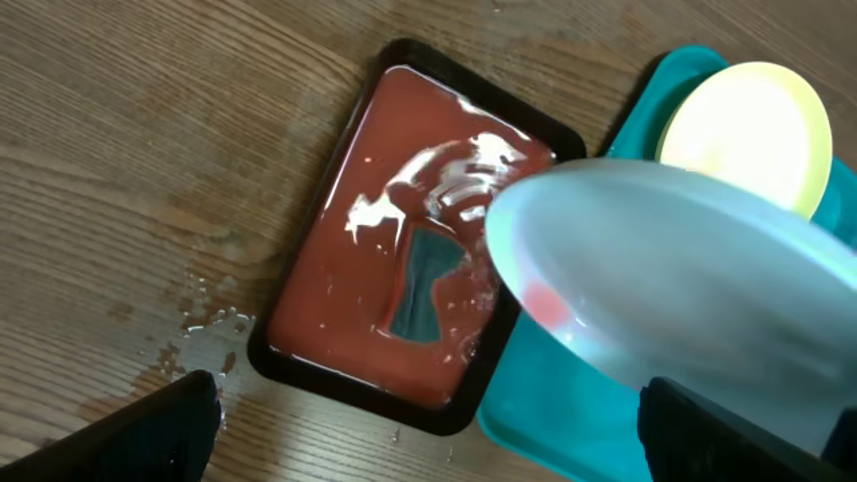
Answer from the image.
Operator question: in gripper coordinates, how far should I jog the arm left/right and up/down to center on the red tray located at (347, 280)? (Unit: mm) left 67 millimeters, then down 110 millimeters
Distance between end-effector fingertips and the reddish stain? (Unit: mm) about 178 millimeters
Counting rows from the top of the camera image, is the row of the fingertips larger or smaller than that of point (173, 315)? larger
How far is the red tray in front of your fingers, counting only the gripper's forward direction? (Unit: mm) about 231 millimeters
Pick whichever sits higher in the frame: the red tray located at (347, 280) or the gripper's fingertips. the red tray located at (347, 280)
